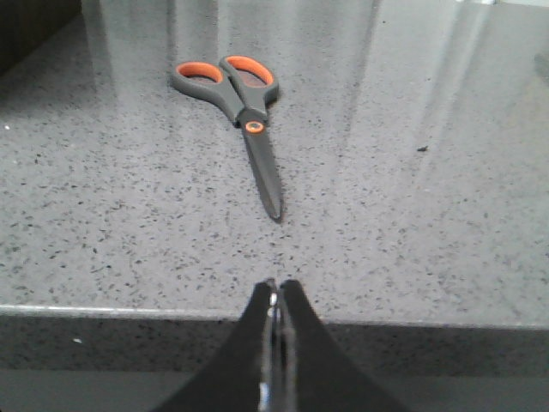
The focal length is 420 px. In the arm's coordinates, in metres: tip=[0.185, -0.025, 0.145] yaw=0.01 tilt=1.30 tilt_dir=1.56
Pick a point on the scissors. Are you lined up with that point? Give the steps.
Scissors: pixel (241, 86)
Going straight down, the gripper lands at: (271, 387)
Offset right in the image: about -0.021 m
Offset up in the image: about 0.218 m
Image right, in the arm's axes = (cos(yaw), sin(yaw)) = (cos(0.01), sin(0.01)) = (1.000, 0.010)
Image up, in the arm's axes = (-sin(yaw), cos(yaw)) = (-0.010, 1.000)
Move = offset right * image right + offset up * image up = -0.021 * (1.000, 0.010) + 0.218 * (-0.010, 1.000) = (-0.023, 0.218) m
New position = tip + move = (0.185, -0.025) + (-0.023, 0.218) = (0.162, 0.193) m
Distance to move = sqrt((-0.023)^2 + 0.218^2) = 0.219 m
Lined up (within 0.02 m)? 0.219 >= 0.02, so no
